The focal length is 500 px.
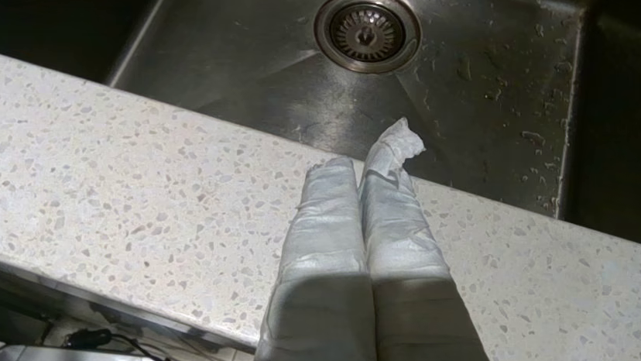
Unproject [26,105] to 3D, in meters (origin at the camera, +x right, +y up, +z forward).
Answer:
(-0.143, 0.036, 0.240)

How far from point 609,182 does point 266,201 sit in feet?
1.110

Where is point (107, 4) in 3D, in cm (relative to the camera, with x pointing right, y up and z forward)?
(-20.4, 16.8, 47.7)

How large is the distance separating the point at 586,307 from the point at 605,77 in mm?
361

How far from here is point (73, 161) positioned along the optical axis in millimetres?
230

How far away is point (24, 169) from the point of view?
226mm

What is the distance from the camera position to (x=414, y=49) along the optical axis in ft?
1.827

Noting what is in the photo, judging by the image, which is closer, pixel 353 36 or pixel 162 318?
pixel 162 318

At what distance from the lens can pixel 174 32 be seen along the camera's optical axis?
0.548 metres

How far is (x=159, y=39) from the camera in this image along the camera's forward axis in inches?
21.32

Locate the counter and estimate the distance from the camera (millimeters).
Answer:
(42, 181), 224 millimeters

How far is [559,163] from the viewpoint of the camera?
19.78 inches

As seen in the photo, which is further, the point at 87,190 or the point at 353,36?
the point at 353,36

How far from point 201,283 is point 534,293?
0.147 metres

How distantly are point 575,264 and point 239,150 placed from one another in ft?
0.539

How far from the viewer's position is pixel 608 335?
8.49 inches

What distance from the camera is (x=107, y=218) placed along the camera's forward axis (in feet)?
0.720
